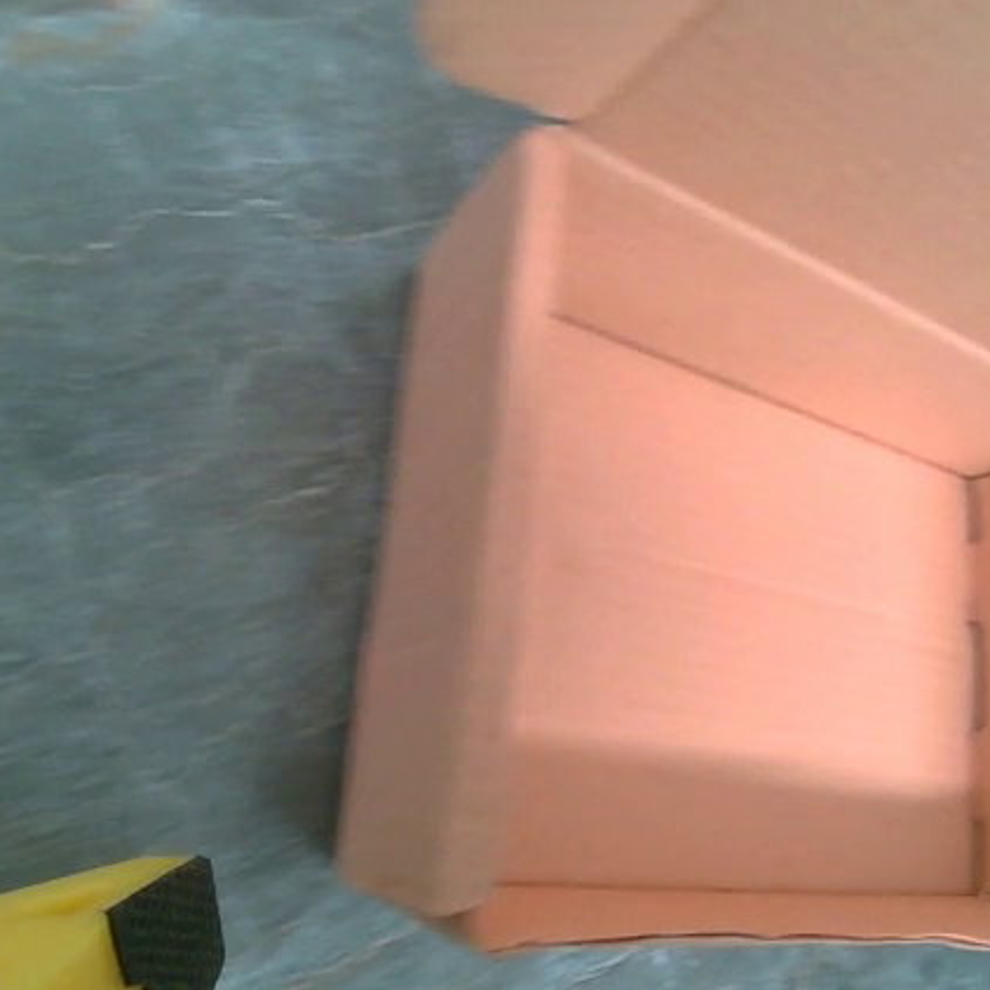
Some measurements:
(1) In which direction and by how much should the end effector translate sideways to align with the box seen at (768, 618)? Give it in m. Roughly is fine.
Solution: 0.03 m to the right
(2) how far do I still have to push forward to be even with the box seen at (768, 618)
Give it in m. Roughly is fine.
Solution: approximately 0.09 m
